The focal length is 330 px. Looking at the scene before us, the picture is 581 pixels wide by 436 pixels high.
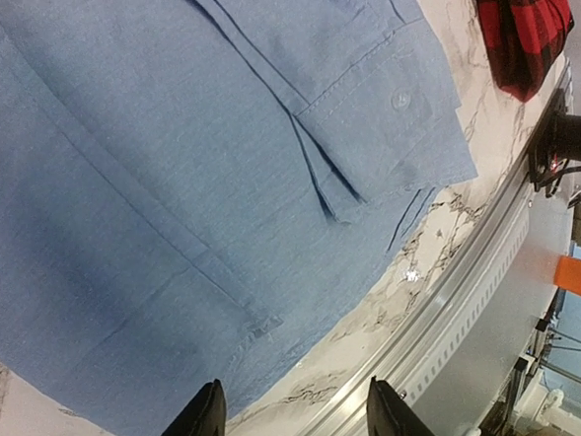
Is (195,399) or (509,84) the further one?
(509,84)

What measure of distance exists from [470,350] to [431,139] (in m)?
0.28

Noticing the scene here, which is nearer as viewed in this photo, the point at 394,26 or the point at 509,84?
the point at 394,26

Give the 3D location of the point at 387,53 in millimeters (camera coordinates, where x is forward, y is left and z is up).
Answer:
(139, -45, 77)

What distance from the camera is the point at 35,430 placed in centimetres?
9.8

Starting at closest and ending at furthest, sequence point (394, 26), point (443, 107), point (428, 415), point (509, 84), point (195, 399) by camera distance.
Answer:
point (195, 399) → point (394, 26) → point (443, 107) → point (509, 84) → point (428, 415)

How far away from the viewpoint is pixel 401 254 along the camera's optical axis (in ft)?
0.66

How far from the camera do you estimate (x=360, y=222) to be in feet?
0.56

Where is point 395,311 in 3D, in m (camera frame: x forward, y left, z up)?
(0.213, -0.071, -0.063)

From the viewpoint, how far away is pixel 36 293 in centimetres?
9.3

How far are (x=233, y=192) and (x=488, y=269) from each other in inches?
11.40

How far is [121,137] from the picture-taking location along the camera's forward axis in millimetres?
100

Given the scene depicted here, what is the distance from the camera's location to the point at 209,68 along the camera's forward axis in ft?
0.36

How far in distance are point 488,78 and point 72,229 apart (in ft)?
0.98

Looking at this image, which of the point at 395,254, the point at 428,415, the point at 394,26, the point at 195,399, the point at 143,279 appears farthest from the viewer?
the point at 428,415

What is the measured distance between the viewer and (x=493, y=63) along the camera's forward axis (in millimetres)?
220

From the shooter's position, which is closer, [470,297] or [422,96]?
[422,96]

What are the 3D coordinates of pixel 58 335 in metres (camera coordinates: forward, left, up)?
(0.099, 0.088, -0.044)

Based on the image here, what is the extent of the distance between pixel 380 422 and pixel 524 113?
0.35 metres

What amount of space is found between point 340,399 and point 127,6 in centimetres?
24.7

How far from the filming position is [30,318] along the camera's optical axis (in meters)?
0.09

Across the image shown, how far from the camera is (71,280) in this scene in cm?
9.9
